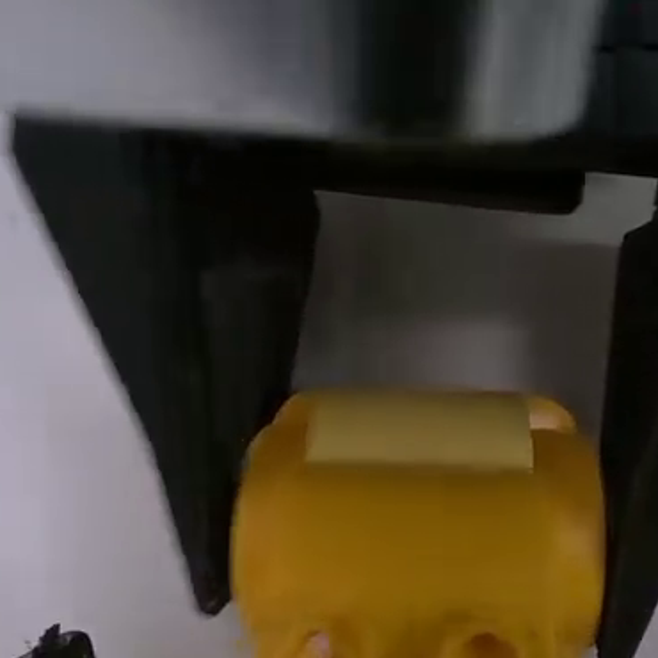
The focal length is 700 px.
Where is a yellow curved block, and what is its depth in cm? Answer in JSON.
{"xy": [420, 532], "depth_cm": 8.7}
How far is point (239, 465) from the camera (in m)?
0.11
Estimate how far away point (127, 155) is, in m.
0.08
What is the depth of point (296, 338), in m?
0.14
